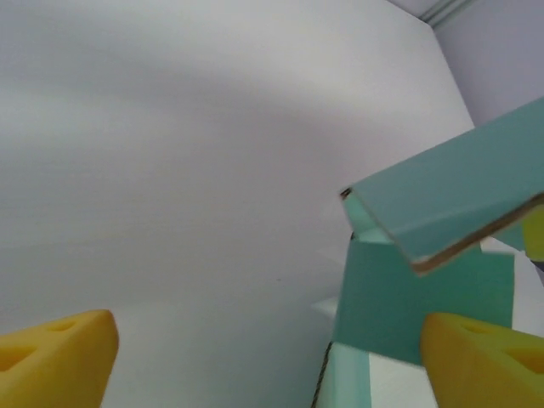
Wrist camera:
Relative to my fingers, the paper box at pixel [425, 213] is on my right.
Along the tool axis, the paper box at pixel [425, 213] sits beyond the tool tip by 0.007 m.
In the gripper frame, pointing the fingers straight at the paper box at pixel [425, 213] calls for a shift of 0.038 m right and 0.033 m up.
